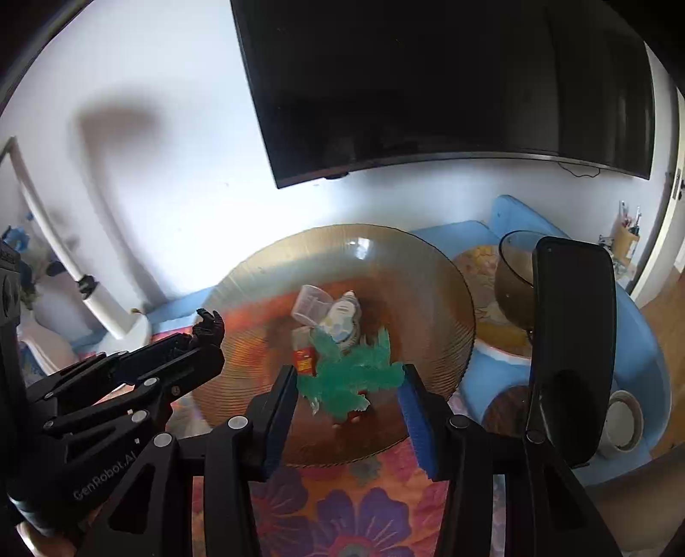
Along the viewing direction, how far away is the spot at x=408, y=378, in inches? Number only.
4.2
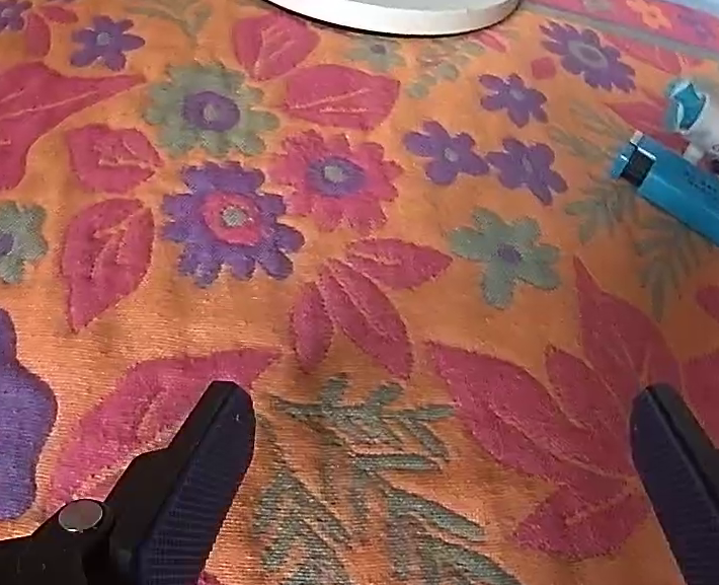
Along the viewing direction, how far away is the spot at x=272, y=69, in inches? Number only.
8.4
